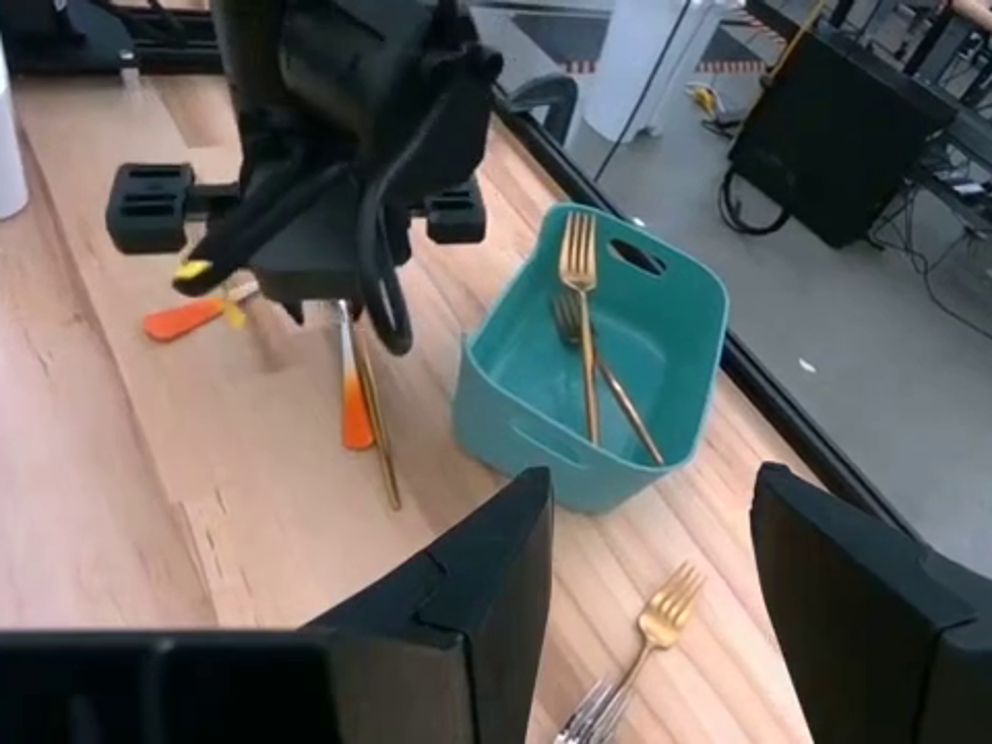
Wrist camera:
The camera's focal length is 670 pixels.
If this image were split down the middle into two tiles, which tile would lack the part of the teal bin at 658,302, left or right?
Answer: Left
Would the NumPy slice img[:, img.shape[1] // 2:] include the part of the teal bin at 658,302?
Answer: Yes
